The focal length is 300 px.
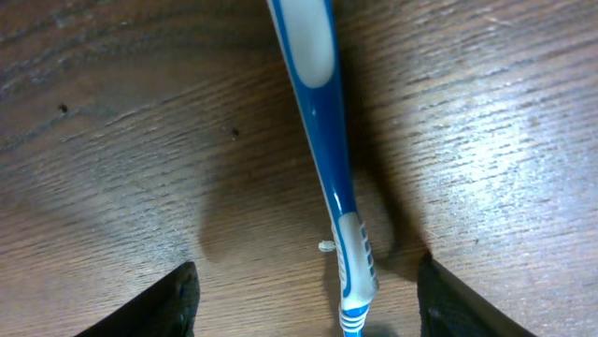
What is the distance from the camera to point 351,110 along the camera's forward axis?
69 millimetres

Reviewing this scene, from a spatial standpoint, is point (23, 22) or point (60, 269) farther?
point (60, 269)

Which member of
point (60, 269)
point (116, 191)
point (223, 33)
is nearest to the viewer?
point (223, 33)

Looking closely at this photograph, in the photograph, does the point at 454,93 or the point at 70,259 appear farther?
the point at 70,259

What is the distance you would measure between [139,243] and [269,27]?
7.9 centimetres

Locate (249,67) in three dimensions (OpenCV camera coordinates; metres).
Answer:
(-0.010, -0.021, 0.065)

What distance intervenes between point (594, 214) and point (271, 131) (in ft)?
0.29

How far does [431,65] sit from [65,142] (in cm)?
9.1

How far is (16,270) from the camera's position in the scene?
11.0 centimetres

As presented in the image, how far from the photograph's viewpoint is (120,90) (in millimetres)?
70

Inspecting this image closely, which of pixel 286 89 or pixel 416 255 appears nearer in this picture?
pixel 286 89

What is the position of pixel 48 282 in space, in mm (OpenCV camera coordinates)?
(-93, 43, 112)

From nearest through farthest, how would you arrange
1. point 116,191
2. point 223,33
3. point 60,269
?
point 223,33 < point 116,191 < point 60,269

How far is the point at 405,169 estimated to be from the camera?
0.08 meters

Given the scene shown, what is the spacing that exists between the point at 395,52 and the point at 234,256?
7.5 centimetres

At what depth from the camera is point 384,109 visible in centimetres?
6.8

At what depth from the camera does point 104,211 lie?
0.09 meters

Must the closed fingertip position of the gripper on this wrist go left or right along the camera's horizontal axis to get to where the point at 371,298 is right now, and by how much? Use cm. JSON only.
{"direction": "right", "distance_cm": 2.2}

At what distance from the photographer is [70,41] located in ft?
0.21

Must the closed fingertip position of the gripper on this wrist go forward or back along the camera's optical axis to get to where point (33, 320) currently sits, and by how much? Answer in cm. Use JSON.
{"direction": "forward", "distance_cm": 3.3}

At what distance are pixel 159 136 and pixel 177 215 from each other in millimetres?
26

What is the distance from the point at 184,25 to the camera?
0.201ft

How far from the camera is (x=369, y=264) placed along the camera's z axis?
81mm

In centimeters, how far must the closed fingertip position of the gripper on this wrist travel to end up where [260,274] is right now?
1.4

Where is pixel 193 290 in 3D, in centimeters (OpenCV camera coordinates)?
(-3.3, 3.9, 9.6)

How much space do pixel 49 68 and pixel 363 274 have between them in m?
0.09

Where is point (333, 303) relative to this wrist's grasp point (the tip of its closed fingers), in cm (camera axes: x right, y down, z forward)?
(1.3, 1.4, 1.4)
